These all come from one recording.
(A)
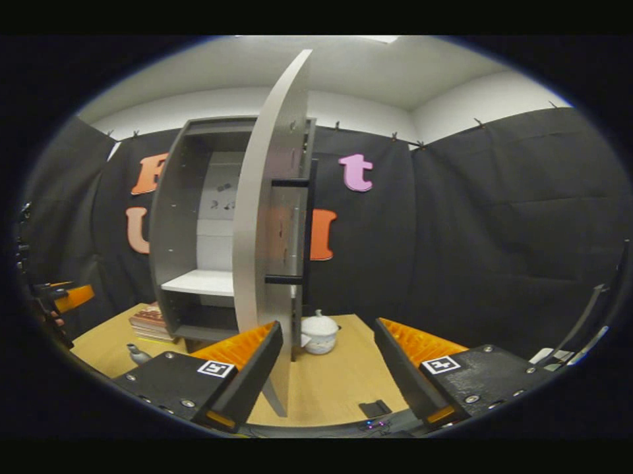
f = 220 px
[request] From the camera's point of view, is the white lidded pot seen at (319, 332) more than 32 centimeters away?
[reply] yes
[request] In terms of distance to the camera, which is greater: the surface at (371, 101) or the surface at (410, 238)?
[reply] the surface at (371, 101)
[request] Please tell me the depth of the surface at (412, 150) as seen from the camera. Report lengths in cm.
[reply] 125.0 centimeters
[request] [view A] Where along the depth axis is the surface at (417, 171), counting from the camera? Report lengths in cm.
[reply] 117.8 centimeters
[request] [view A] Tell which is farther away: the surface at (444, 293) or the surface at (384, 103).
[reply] the surface at (384, 103)
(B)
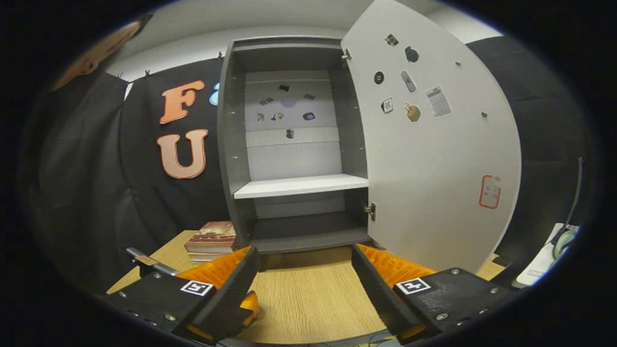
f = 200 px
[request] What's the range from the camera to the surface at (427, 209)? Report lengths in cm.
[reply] 28.7 centimeters
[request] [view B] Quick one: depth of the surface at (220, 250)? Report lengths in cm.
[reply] 53.1 centimeters
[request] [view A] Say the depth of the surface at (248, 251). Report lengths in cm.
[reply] 12.5 centimeters
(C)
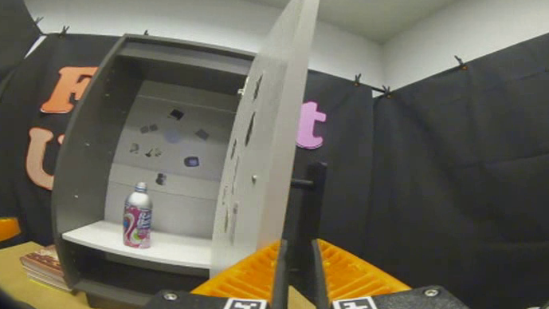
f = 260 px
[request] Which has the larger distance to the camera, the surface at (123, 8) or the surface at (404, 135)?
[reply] the surface at (123, 8)
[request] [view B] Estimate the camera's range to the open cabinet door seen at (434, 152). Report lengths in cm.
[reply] 25.5 centimeters
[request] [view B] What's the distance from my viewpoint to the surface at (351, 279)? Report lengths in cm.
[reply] 47.8 centimeters
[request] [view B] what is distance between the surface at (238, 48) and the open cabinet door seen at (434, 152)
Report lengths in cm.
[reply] 66.8 centimeters
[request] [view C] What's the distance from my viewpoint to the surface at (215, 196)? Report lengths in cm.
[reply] 81.2 centimeters
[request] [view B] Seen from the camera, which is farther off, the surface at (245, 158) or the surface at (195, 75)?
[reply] the surface at (195, 75)
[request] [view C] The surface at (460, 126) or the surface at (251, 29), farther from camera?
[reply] the surface at (251, 29)
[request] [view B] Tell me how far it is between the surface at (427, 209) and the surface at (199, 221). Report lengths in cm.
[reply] 101.3 centimeters
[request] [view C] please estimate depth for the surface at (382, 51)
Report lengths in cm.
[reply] 252.2 centimeters
